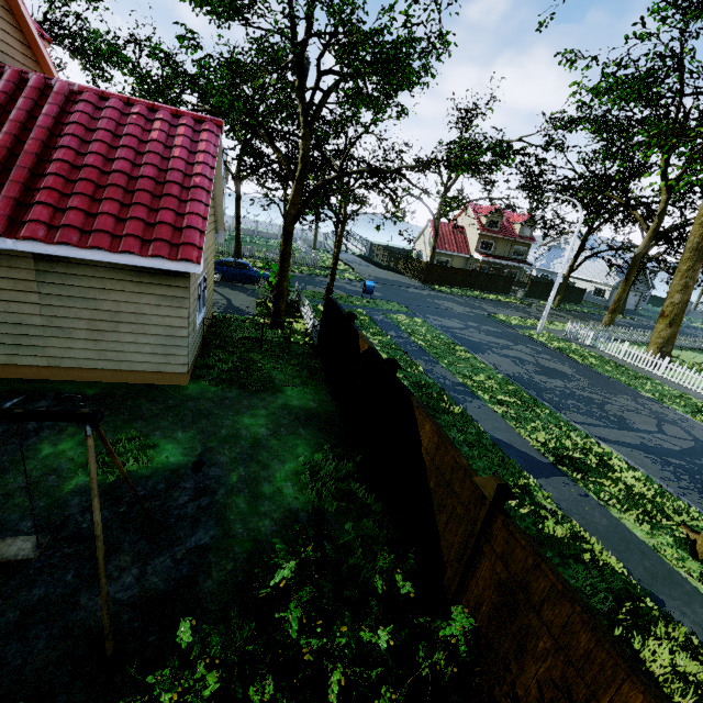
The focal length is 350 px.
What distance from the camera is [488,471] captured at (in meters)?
8.18

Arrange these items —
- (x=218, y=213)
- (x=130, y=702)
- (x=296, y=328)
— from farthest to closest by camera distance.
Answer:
1. (x=296, y=328)
2. (x=218, y=213)
3. (x=130, y=702)

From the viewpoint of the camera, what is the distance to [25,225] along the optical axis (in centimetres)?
689

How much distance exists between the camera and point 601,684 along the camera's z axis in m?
2.46

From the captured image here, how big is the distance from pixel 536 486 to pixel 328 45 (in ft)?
44.0

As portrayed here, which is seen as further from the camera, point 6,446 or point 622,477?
point 622,477

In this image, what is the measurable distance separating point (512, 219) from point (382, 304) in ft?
105

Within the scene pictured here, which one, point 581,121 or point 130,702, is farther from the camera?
point 581,121

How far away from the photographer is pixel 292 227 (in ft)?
42.5

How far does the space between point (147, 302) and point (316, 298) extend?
14.4 metres

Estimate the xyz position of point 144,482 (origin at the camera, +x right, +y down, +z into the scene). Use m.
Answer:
(-3.53, 2.24, 5.99)

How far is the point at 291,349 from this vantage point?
41.9 ft

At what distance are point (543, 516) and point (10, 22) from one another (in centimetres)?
1737

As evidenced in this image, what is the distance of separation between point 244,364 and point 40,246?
5491mm

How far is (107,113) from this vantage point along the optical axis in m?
8.53

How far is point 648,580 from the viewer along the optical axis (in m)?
6.13

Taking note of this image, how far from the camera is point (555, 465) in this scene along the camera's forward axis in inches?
355

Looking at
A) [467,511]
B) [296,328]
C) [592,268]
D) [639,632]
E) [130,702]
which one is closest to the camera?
[130,702]

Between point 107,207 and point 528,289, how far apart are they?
4388 cm

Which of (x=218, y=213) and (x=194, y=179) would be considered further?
(x=218, y=213)

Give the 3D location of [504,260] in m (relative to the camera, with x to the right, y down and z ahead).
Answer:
(18.85, -11.15, 43.25)

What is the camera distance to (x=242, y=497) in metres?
5.97

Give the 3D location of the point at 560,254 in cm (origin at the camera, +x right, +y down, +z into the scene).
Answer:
(3310, -1538, 5559)
